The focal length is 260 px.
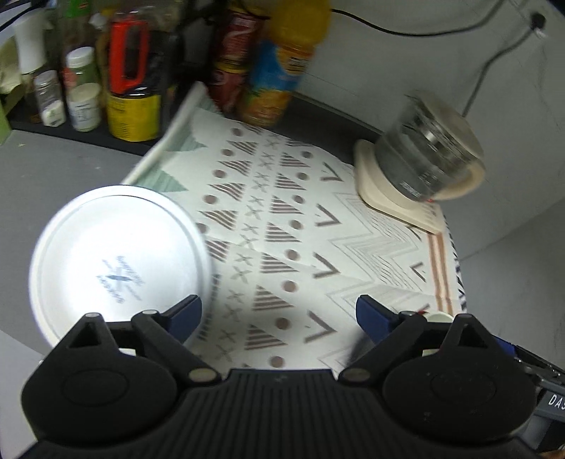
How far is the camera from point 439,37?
0.288 meters

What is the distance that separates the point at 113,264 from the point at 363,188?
38.5 centimetres

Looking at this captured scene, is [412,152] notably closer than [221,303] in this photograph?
No

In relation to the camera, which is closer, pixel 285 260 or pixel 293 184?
pixel 285 260

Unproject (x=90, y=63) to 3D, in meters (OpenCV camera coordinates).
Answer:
(-0.254, -0.229, 0.222)

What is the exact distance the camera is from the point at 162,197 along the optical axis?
264 mm

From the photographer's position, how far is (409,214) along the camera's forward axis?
435 mm

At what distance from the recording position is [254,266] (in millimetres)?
313

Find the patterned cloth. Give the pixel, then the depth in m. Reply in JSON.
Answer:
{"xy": [300, 219], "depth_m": 0.371}

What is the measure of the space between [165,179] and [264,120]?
0.194 m

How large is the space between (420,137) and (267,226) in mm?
263

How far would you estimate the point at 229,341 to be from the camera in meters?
0.265

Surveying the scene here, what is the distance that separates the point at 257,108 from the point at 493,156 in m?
0.586

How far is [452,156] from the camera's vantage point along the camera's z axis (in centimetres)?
31.9

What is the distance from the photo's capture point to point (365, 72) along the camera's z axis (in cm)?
38.9

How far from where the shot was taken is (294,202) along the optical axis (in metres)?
0.382

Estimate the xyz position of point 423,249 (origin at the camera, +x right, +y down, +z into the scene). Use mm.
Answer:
(272, 27, 446)

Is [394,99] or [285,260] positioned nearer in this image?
[285,260]
